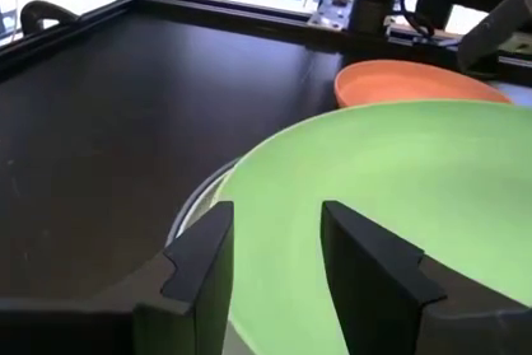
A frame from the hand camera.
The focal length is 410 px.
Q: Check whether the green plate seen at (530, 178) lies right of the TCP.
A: Yes.
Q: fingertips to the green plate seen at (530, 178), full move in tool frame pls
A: Right: 17.9 cm, down: 5.5 cm and forward: 14.7 cm.
